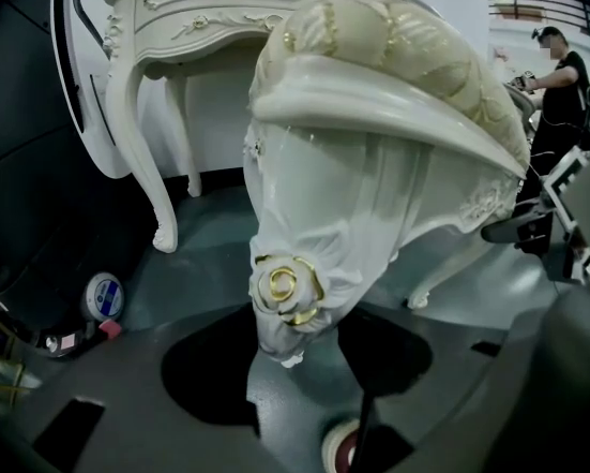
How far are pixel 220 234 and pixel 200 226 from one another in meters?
0.074

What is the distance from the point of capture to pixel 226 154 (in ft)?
1.638

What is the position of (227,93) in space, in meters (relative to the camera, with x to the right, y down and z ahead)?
(-0.195, -0.408, 0.347)

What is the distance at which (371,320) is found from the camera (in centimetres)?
6.3

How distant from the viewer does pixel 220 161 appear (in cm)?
51.5

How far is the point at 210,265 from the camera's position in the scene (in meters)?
0.376

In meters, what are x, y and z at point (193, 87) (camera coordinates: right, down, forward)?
(-0.290, -0.418, 0.304)

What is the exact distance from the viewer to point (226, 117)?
0.401 meters

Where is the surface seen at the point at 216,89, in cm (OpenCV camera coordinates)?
(-22.4, -41.5, 32.9)

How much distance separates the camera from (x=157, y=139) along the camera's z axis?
1.063 feet

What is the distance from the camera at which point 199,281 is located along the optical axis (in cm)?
35.0

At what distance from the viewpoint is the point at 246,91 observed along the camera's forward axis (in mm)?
352

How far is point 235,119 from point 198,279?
47.3 cm

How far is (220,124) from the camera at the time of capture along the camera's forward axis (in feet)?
1.363
